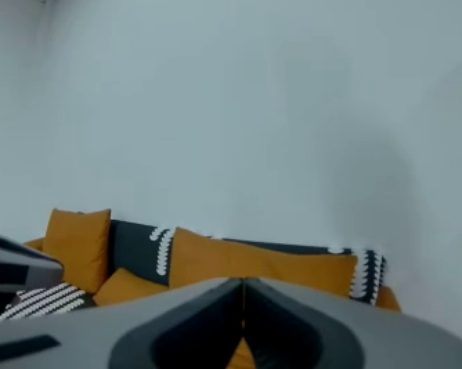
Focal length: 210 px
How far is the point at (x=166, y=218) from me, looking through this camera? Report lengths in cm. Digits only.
84.3
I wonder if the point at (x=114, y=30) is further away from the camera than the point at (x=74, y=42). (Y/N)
N
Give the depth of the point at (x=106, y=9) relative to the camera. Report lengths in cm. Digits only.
89.6
